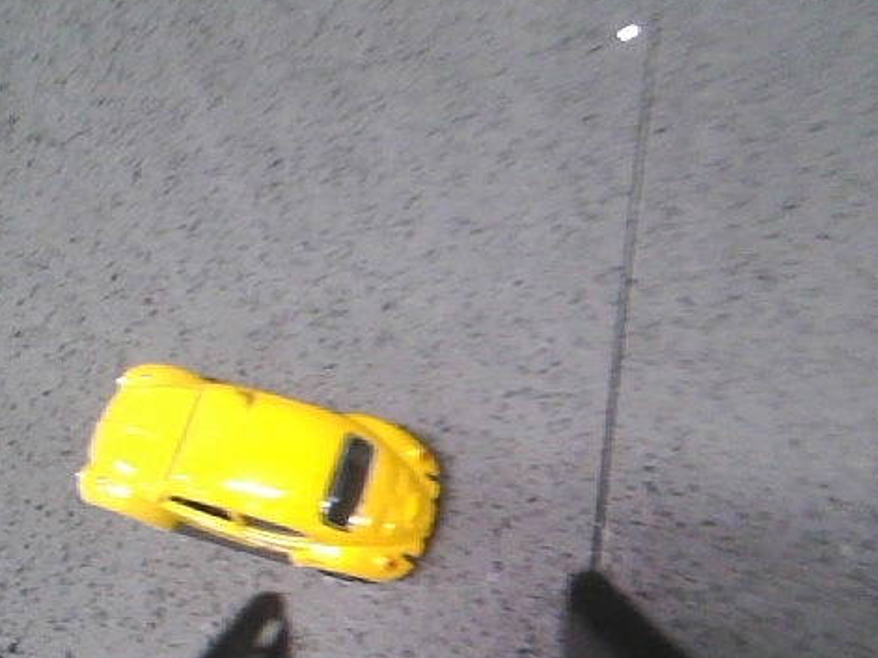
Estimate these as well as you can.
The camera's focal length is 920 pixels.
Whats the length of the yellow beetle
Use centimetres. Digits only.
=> 10.2
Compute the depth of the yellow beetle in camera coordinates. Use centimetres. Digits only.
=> 24.6
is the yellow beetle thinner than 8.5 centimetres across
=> yes
